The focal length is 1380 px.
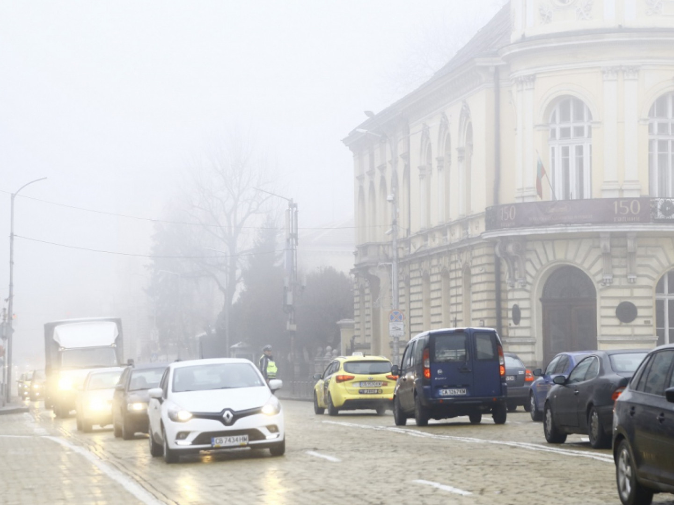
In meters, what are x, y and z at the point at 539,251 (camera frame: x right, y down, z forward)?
(6.72, -0.02, 45.79)

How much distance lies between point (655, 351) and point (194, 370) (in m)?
9.68

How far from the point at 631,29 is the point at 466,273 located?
11688 mm

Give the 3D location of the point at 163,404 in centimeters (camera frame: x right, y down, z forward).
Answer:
(-244, 214, 1932)

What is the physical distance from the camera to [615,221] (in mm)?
43723

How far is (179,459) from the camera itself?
1932 cm

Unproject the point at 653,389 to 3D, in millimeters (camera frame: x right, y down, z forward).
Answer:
(2670, 1155, 11647)

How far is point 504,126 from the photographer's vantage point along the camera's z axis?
1926 inches

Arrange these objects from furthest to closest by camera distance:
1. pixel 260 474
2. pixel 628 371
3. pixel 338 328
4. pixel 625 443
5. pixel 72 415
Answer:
1. pixel 338 328
2. pixel 72 415
3. pixel 628 371
4. pixel 260 474
5. pixel 625 443

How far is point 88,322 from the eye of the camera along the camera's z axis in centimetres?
4816

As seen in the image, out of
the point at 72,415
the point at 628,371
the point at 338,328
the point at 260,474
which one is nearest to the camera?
the point at 260,474

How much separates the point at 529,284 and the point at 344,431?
2233 centimetres

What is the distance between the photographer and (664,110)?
4543 cm

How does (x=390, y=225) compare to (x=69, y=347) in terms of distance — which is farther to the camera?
(x=390, y=225)

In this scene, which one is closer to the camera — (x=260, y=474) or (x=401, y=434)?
(x=260, y=474)

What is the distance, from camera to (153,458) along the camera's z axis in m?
19.8

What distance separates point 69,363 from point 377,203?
73.8ft

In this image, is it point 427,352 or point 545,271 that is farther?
point 545,271

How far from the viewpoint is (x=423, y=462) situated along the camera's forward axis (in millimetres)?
17232

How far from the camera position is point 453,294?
174 ft

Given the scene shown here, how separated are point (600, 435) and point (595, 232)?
84.6ft

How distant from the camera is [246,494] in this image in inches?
552

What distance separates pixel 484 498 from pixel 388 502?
0.90 metres
